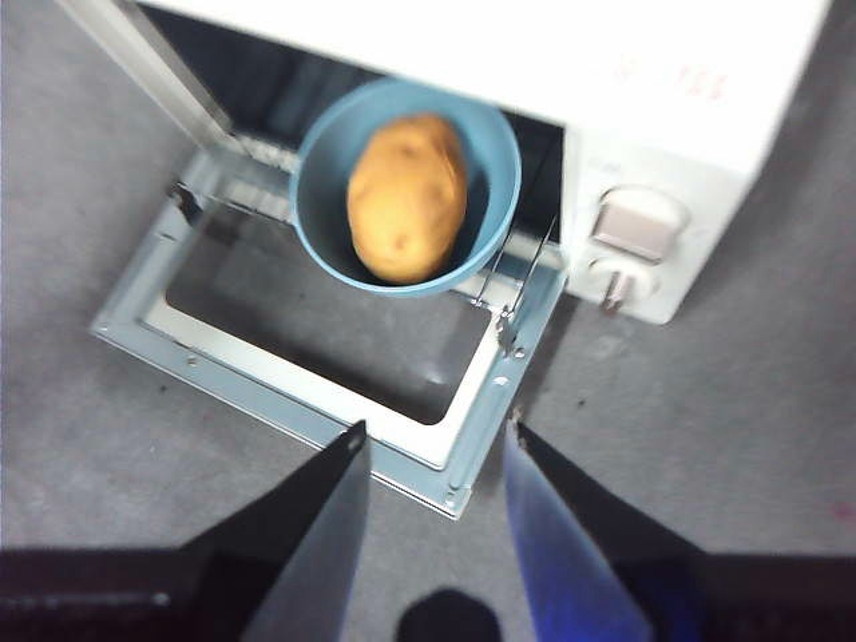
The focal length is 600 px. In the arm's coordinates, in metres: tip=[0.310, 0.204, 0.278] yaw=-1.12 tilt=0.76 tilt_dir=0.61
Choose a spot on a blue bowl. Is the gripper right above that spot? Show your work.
Blue bowl: pixel (335, 143)
Spot straight below the gripper: (495, 518)
Gap right in the image ≈ -0.078 m
Gap up in the image ≈ 0.184 m
Image right, in the arm's axes = (cos(yaw), sin(yaw)) = (cos(-1.12), sin(-1.12)) = (0.436, -0.900)
Image up, in the arm's axes = (-sin(yaw), cos(yaw)) = (0.900, 0.436)
Move = gap right * image right + gap up * image up = -0.078 * (0.436, -0.900) + 0.184 * (0.900, 0.436) = (0.132, 0.150) m
Target = tip + move = (0.310, 0.204) + (0.132, 0.150) = (0.442, 0.354) m
Distance to move = sqrt(0.132^2 + 0.150^2) = 0.200 m
Lined up (within 0.02 m)? 0.200 >= 0.02, so no
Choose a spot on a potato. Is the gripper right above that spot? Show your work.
Potato: pixel (408, 179)
Spot straight below the gripper: (495, 518)
Gap right in the image ≈ -0.034 m
Gap up in the image ≈ 0.151 m
Image right, in the arm's axes = (cos(yaw), sin(yaw)) = (cos(-1.12), sin(-1.12)) = (0.436, -0.900)
Image up, in the arm's axes = (-sin(yaw), cos(yaw)) = (0.900, 0.436)
Move = gap right * image right + gap up * image up = -0.034 * (0.436, -0.900) + 0.151 * (0.900, 0.436) = (0.121, 0.096) m
Target = tip + move = (0.310, 0.204) + (0.121, 0.096) = (0.431, 0.300) m
Distance to move = sqrt(0.121^2 + 0.096^2) = 0.154 m
Lined up (within 0.02 m)? 0.154 >= 0.02, so no
